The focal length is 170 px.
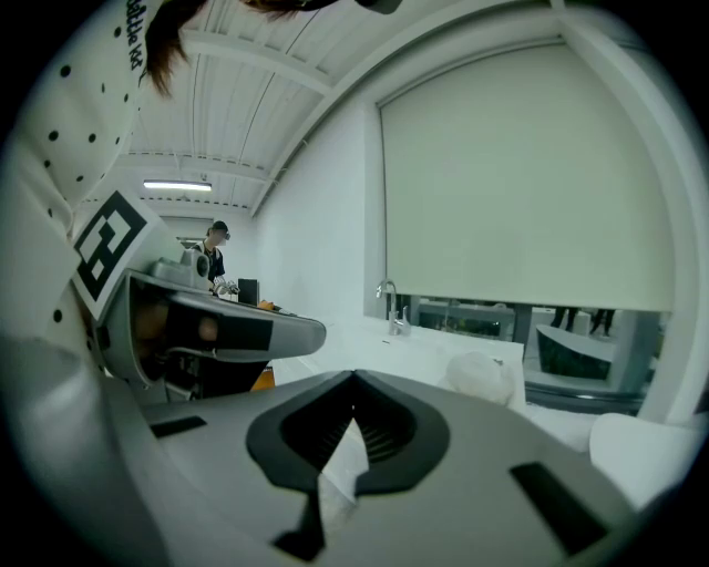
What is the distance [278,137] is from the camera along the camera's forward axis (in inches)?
61.58

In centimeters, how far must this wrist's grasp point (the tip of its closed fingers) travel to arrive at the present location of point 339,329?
77.7

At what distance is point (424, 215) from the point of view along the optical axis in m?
0.845

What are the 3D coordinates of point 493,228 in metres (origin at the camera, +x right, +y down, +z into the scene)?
(0.608, -0.249, 0.603)

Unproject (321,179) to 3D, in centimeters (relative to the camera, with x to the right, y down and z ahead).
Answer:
(-30.5, -90.0, 128.6)

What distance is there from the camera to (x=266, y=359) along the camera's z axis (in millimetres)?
94

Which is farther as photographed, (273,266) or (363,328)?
(273,266)

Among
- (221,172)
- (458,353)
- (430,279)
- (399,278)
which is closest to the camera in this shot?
(458,353)

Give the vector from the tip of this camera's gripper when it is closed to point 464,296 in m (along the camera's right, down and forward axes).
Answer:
(0.520, 0.004, 0.610)

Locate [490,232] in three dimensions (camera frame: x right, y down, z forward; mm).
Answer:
(597, -235, 616)

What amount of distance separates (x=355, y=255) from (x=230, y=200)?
3.528 m

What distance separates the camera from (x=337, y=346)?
654 millimetres

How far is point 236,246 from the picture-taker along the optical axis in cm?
303.4

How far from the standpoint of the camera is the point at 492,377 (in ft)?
0.909

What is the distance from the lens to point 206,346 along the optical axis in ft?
0.246

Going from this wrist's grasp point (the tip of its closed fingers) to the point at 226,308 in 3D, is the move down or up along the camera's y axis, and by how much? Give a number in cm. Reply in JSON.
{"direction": "up", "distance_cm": 3.9}

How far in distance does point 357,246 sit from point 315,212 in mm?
655

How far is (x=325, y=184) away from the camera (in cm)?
124.4

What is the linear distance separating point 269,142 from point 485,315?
2983mm

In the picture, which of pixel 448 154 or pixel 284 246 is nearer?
pixel 448 154

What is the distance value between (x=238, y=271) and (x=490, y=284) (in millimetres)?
3938

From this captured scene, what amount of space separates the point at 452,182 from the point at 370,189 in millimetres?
482

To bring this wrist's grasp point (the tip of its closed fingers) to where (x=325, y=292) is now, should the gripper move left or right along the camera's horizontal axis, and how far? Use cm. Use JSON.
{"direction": "left", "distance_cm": 23.5}

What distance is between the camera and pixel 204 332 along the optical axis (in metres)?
0.074

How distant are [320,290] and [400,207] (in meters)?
0.831

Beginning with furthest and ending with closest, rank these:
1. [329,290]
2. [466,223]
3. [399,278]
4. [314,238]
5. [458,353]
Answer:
[314,238] > [329,290] > [399,278] > [466,223] > [458,353]

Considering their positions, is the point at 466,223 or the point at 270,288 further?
the point at 270,288
